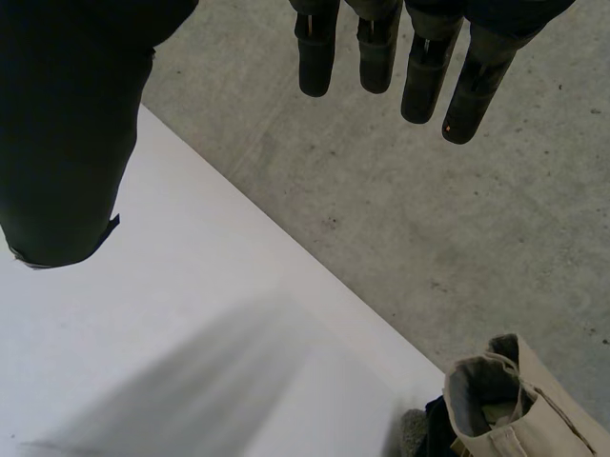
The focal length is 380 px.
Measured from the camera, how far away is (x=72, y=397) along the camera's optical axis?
0.771 feet

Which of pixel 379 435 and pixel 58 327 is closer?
pixel 58 327

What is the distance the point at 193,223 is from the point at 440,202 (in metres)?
0.38

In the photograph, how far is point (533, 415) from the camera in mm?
204

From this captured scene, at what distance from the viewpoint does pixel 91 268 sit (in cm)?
32.7

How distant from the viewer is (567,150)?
0.54 m

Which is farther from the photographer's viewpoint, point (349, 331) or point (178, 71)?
point (178, 71)

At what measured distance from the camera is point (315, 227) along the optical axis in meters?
0.68

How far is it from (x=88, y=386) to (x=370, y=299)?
49.6cm

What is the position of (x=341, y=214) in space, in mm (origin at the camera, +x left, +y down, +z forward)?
(-70, -19, 662)

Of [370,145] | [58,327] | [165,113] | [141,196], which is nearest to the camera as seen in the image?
[58,327]

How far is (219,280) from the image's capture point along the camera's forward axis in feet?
1.42

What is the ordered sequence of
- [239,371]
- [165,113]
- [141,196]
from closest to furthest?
[239,371] < [141,196] < [165,113]

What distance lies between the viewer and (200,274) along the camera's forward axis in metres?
0.42

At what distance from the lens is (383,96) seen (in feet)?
2.01

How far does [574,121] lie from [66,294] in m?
0.65

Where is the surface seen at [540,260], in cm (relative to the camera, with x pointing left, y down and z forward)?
(-36.4, 5.3, 56.8)

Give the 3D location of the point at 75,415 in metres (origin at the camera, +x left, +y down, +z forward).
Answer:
(0.138, 0.117, 0.228)

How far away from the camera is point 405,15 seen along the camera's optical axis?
0.58 meters

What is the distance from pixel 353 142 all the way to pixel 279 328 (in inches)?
13.79

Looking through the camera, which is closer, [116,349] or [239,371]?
[116,349]

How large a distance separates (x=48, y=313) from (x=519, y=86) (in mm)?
634

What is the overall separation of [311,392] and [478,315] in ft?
1.19
